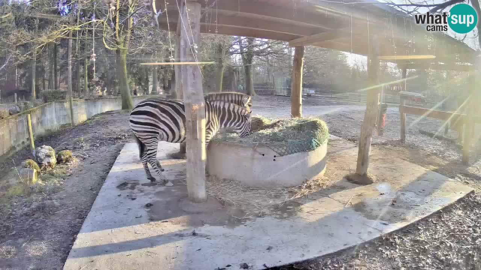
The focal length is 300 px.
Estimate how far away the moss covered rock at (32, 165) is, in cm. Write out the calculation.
Opposite edges: (21, 164), (40, 169)
Real size ≈ 39.5 cm
Size in pixels = √((40 − 21)² + (169 − 164)²) = 20 px
Depth = focal length × real size ÷ size in pixels = 300 × 39.5 ÷ 20 = 592.5 cm
